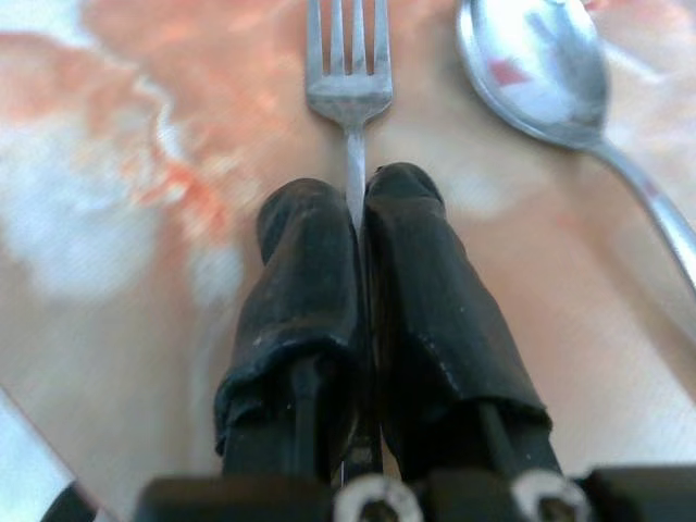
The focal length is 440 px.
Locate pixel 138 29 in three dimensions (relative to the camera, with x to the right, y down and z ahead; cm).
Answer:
(-6.1, -6.7, 12.8)

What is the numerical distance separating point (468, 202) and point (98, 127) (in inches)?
3.73

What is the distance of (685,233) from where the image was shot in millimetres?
98

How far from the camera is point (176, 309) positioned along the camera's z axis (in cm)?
8.9

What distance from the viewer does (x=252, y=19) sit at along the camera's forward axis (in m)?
0.13

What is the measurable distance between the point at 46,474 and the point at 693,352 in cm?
12.4

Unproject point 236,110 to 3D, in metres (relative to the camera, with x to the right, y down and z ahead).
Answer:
(-0.028, -0.038, 0.114)

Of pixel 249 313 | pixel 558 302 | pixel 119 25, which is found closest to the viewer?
pixel 249 313

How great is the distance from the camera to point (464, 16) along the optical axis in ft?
0.39

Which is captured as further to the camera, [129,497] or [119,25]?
[119,25]

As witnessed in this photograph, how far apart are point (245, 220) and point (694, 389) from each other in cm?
9.7

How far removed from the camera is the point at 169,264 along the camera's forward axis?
0.09 m

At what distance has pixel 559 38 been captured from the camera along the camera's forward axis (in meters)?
0.12

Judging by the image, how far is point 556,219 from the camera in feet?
0.34

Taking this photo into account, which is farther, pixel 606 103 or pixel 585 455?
pixel 606 103

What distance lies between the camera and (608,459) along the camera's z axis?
8.1cm

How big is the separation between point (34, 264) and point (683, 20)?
0.19m

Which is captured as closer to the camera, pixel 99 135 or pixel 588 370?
pixel 588 370

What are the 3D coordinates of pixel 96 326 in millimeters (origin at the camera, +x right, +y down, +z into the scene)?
(-50, 14, 89)

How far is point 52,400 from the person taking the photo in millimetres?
82

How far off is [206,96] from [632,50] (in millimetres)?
124

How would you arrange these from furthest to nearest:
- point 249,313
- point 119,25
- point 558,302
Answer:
point 119,25 → point 558,302 → point 249,313

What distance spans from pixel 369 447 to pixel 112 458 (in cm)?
4.5
